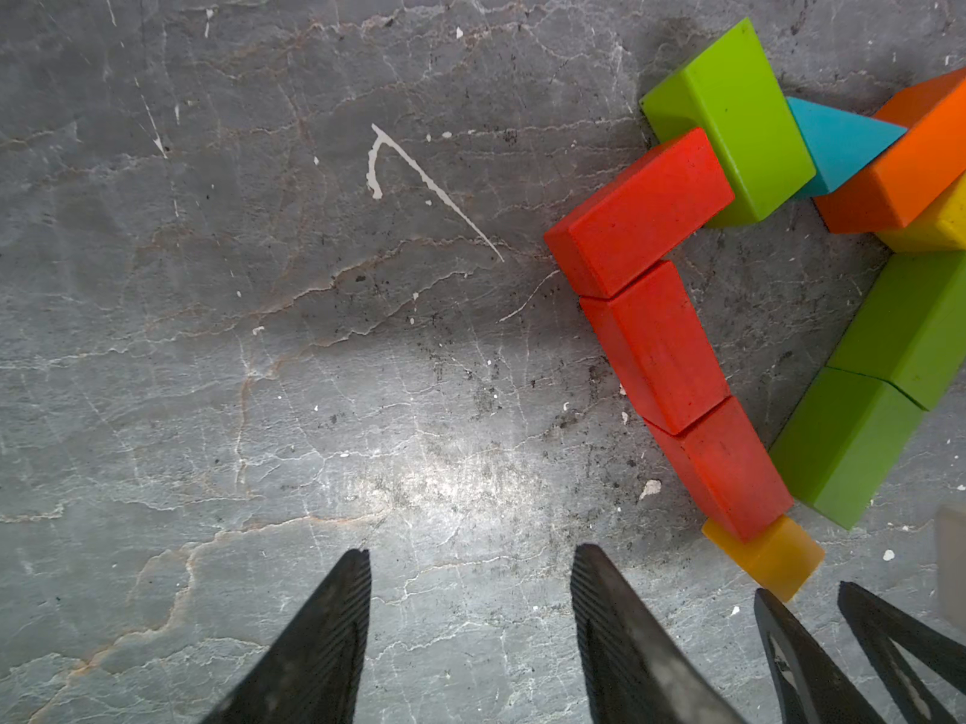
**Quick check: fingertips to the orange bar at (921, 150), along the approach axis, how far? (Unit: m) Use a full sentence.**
The fingertips would draw even with the orange bar at (921, 150) after a forward move of 0.112 m.

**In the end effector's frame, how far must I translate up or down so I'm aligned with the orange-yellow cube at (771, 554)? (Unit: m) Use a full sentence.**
For the arm to point straight at the orange-yellow cube at (771, 554), its up/down shift in the gripper's frame is 0.066 m down.

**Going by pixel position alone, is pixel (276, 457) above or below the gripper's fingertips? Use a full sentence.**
Pixel (276, 457) appears above the gripper's fingertips in the camera image.

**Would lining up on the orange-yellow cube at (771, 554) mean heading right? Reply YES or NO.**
YES.

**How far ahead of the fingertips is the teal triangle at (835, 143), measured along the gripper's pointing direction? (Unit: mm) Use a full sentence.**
Depth-wise, along the approach, the teal triangle at (835, 143) lies in front of the fingers by 106 mm.

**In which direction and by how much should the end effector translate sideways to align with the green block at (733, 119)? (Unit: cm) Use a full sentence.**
I need to move sideways to line up with the green block at (733, 119), and the move is 9.3 cm to the right.

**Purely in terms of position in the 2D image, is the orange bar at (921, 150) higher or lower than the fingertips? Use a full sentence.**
The orange bar at (921, 150) is higher in the 2D image.

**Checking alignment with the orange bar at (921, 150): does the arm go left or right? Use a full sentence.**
To bring the tool in line with the orange bar at (921, 150), nudge it right.

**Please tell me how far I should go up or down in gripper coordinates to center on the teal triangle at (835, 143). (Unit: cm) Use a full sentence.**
In the gripper's frame, the vertical correction needed to align with the teal triangle at (835, 143) is 8.4 cm up.

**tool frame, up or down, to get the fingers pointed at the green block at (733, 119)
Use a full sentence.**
In the gripper's own frame, the vertical direction toward the green block at (733, 119) is up.

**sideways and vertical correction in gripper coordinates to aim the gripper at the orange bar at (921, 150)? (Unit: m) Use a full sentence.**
In the gripper's own frame, pointing the fingers straight at the orange bar at (921, 150) calls for a shift of 0.176 m to the right and 0.082 m up.

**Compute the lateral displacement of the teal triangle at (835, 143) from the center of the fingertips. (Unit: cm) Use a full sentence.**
Measured left/right from the fingertips, the teal triangle at (835, 143) sits 13.7 cm to the right.

